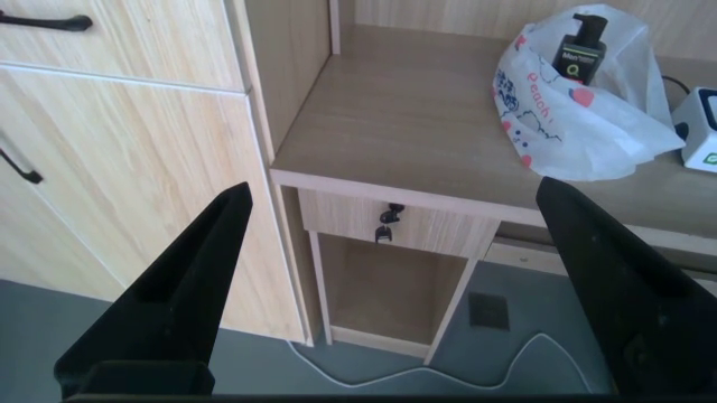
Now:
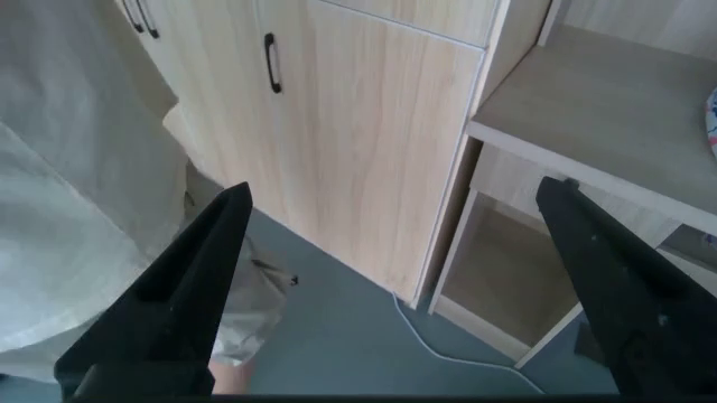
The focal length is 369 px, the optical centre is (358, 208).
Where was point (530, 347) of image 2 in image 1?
[430, 344]
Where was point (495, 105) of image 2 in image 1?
[296, 142]
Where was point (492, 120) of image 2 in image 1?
[295, 162]
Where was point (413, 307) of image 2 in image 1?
[310, 344]
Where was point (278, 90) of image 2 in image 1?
[37, 179]
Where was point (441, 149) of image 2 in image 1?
[256, 202]
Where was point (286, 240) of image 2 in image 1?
hidden
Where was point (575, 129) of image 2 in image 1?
[383, 146]
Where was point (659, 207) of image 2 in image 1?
[478, 212]
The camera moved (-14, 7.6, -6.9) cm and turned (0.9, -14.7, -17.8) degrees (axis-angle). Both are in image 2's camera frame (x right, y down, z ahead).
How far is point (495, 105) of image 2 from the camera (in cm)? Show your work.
Match in image 1: (296, 142)
Lens distortion: small
Without the rotation = (296, 142) rotated by (-0.9, 14.7, 17.8) degrees = (412, 147)
Shift in x = 412 - 495 = -83 px
Pixels from centre = 412 - 358 = 54 px
Depth = (focal length × move right - pixels from centre × move ahead) / shift = (369 × (-14) - 54 × (-6.9)) / (-83) = (-5166 - (-372.6)) / (-83) = -4793.4 / (-83) = 57.8 cm
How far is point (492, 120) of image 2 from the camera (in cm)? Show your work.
Match in image 1: (295, 162)
Lens distortion: small
Without the rotation = (295, 162) rotated by (-0.9, 14.7, 17.8) degrees = (405, 166)
Shift in x = 405 - 492 = -87 px
Pixels from centre = 405 - 358 = 47 px
Depth = (focal length × move right - pixels from centre × move ahead) / shift = (369 × (-14) - 47 × (-6.9)) / (-87) = (-5166 - (-324.3)) / (-87) = -4841.7 / (-87) = 55.7 cm
